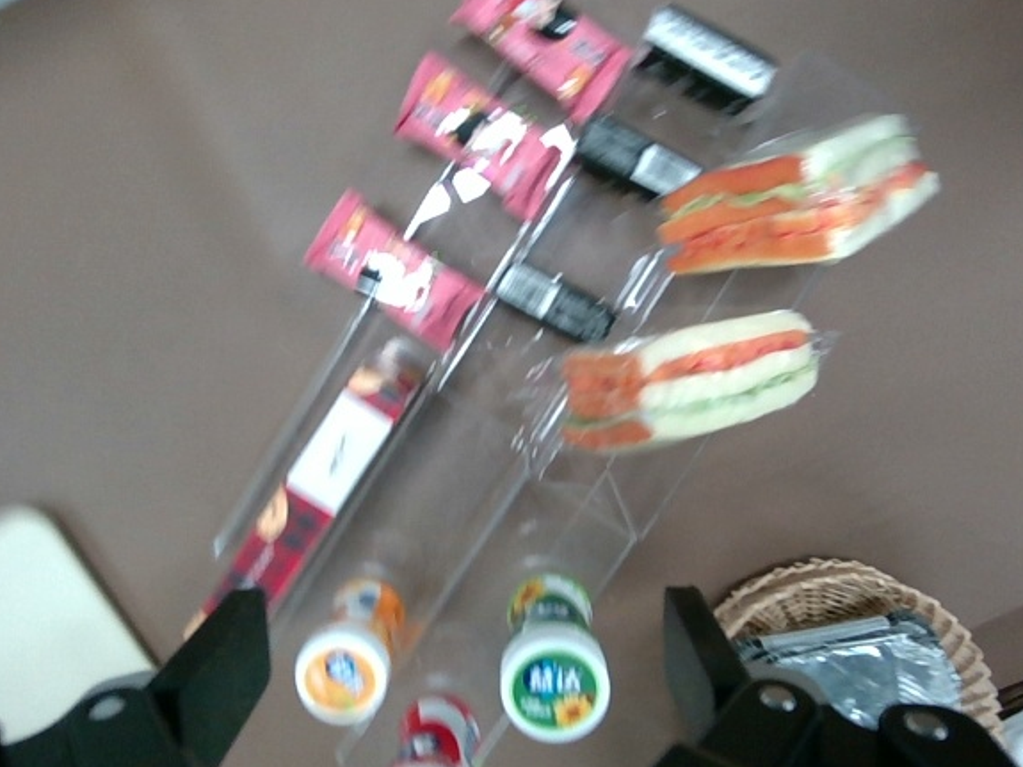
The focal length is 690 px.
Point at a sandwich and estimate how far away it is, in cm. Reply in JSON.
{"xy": [810, 196], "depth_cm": 28.9}
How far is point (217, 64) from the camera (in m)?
0.533
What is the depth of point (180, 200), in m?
0.547
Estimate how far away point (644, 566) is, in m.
0.573
